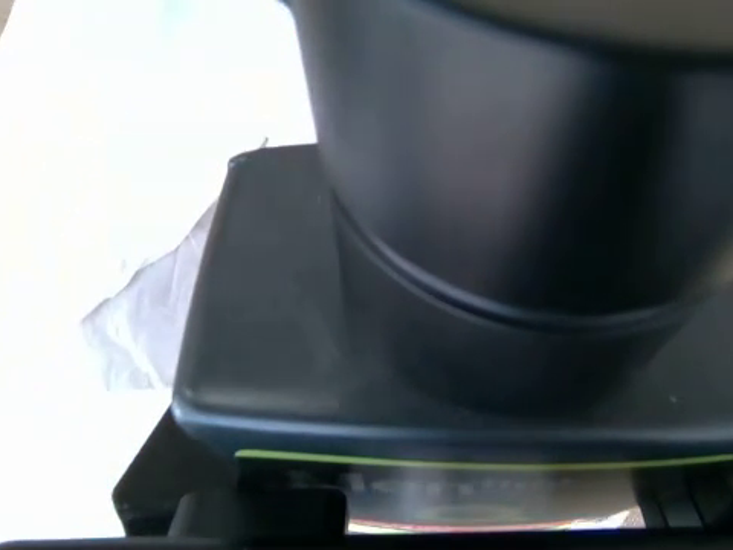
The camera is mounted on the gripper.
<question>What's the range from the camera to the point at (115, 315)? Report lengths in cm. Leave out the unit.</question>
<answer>31.3</answer>
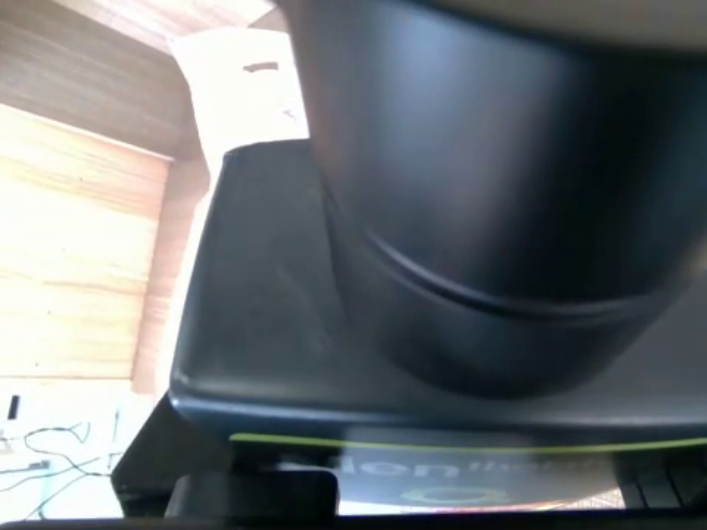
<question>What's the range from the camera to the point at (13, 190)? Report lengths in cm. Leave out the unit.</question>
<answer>60.4</answer>
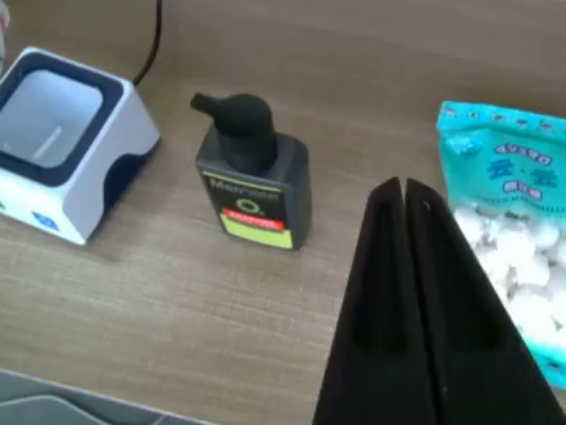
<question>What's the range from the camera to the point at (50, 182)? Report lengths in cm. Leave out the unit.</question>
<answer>37.4</answer>
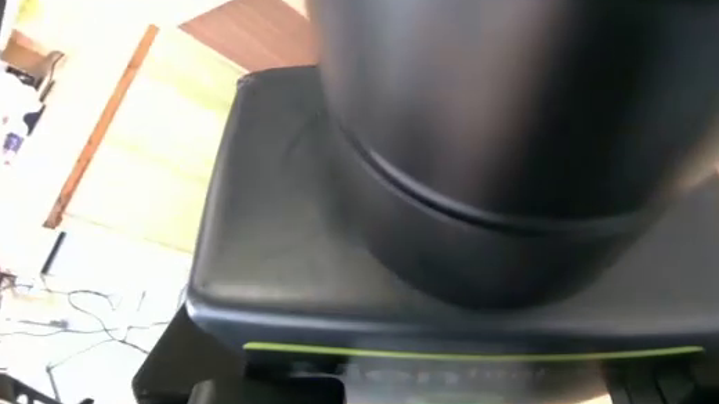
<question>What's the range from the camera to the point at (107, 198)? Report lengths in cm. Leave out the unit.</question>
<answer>69.2</answer>
